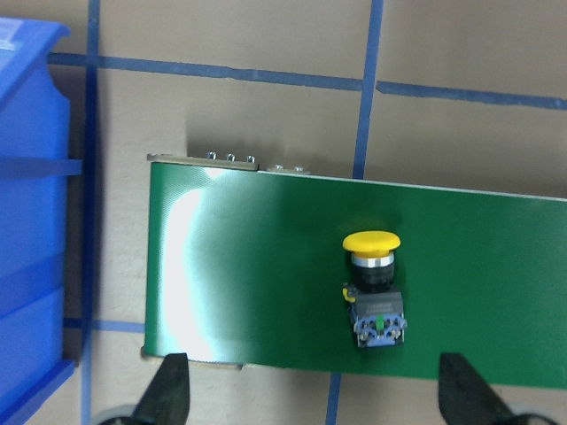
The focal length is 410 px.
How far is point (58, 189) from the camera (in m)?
0.35
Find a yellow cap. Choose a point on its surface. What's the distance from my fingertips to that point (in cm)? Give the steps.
Where the fingertips would meet: at (317, 361), depth: about 16.0 cm
Yellow cap: at (375, 243), depth: about 29.5 cm
Ahead = object depth - fingertip depth = 29.5 - 16.0 = 13.5 cm
Right of the fingertips: about 5.2 cm
Down from the fingertips: about -3.6 cm
Total distance = sqrt(ahead^2 + right^2 + down^2) = sqrt(13.5^2 + 5.2^2 + (-3.6)^2) = 14.9 cm
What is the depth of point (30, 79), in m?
0.29
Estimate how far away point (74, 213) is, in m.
0.37
